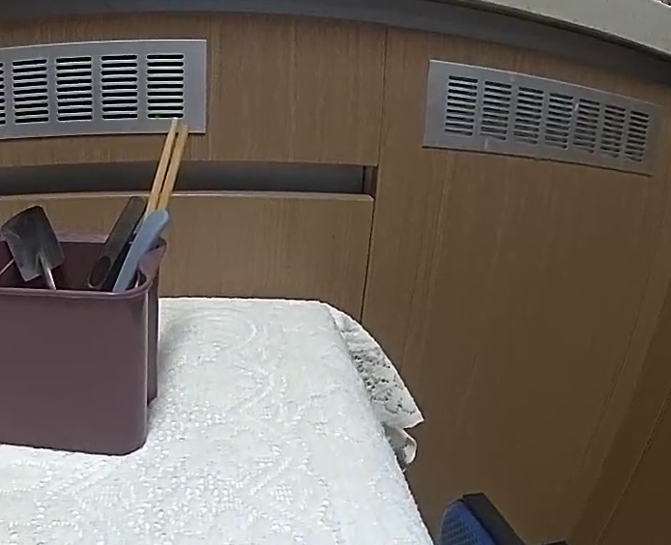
Input: distance from camera to the small black spatula @ column 36, row 250 in centimetres? Return JSON.
Output: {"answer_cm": 32.2}
Input: How far away from the viewer does the surface at column 497, row 454 sit in centimetres? Return JSON.
Output: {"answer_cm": 69.7}
Input: Please verify whether the lens is less than 40 centimetres from the surface at column 15, row 465. Return JSON.
Output: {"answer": true}
Input: Estimate depth: the surface at column 186, row 83. In centimetres, please. Return JSON.
Output: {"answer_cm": 45.7}
Input: In terms of distance from the camera, does the surface at column 602, row 243 exceed the surface at column 510, row 94? Return JSON.
Output: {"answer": true}
Input: What's the straight distance from the surface at column 15, row 465 over to the small black spatula @ column 36, row 250 in centimetres? Return JSON.
Output: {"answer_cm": 12.9}
Input: What's the depth to the surface at column 283, row 201 in centimetres? Return JSON.
Output: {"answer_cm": 51.5}
